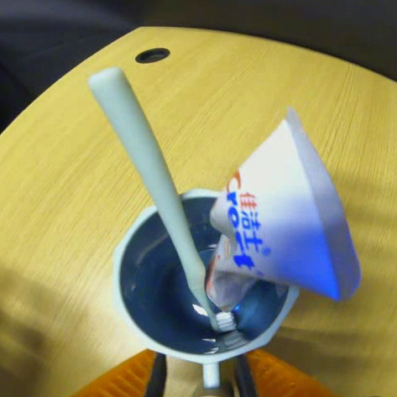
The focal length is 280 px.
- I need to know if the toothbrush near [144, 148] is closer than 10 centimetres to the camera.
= Yes.
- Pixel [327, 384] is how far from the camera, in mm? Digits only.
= 152
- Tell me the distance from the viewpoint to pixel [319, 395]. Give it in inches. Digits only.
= 2.6
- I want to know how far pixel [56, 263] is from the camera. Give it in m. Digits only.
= 0.231
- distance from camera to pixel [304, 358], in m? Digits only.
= 0.168
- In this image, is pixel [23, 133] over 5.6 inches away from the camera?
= Yes.
